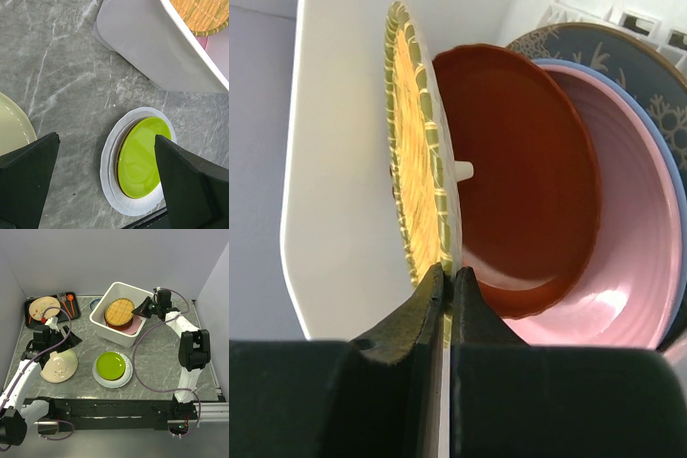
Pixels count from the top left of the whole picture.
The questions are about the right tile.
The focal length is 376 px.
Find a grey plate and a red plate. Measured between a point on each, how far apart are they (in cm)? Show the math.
Grey plate: at (686, 124), depth ~ 16.8 cm
Red plate: at (530, 205), depth ~ 23.2 cm
Gap in the image plane ~ 6.9 cm
Depth gap = 23.2 - 16.8 = 6.4 cm
Straight-line distance = sqrt(gap in the image plane**2 + depth gap**2) = sqrt(6.9**2 + 6.4**2) = 9.4 cm
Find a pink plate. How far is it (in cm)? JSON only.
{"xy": [639, 267], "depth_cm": 18.0}
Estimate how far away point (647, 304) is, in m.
0.176
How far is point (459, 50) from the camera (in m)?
0.219
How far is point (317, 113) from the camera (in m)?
0.264
